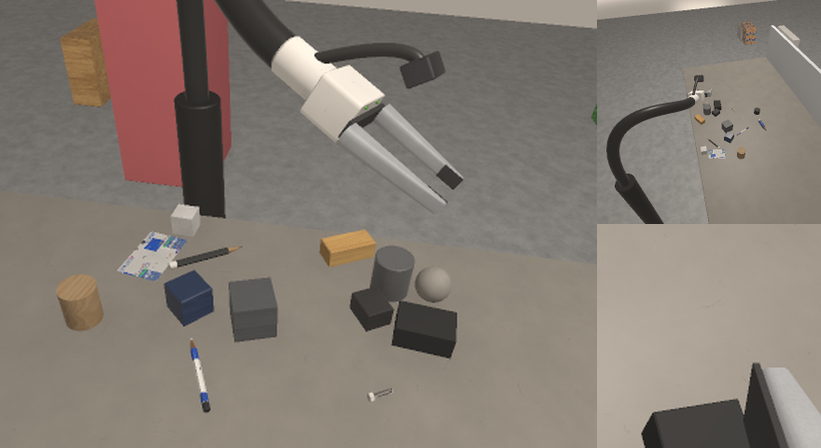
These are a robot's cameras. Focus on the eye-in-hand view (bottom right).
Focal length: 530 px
From the camera's viewpoint, the farther of point (x=801, y=313) and point (x=627, y=360) is point (x=801, y=313).
Point (x=604, y=254) is at a depth of 12.6 inches.
Between point (x=604, y=254) and point (x=706, y=244), the distance is 2.7 inches.
Taking depth into account, point (x=627, y=360) and point (x=782, y=314) are 4.1 inches apart.
From the viewpoint of this photo, point (x=782, y=314) is 13.3 inches away.
The picture puts point (x=706, y=244) at a depth of 13.7 inches.
